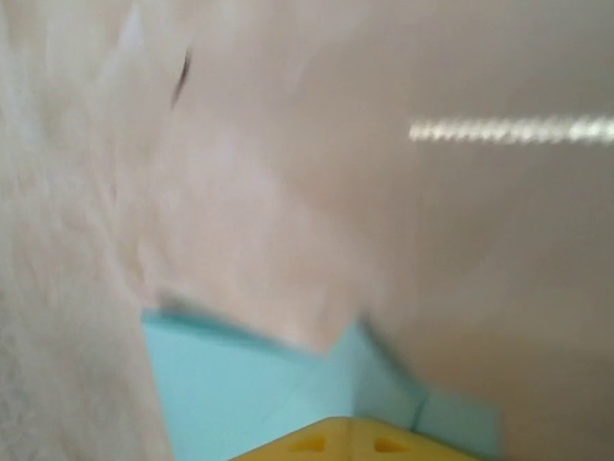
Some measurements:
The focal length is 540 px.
The range from the camera to pixel (513, 307) is 6.5 centimetres.
The real-world distance between pixel (513, 307) and pixel (276, 20) is approximately 5.5 centimetres.
Pixel (90, 394) lies at a distance from pixel (108, 60) of about 12.0 centimetres.
Pixel (83, 399) appears at a camera distance of 20.1 centimetres.
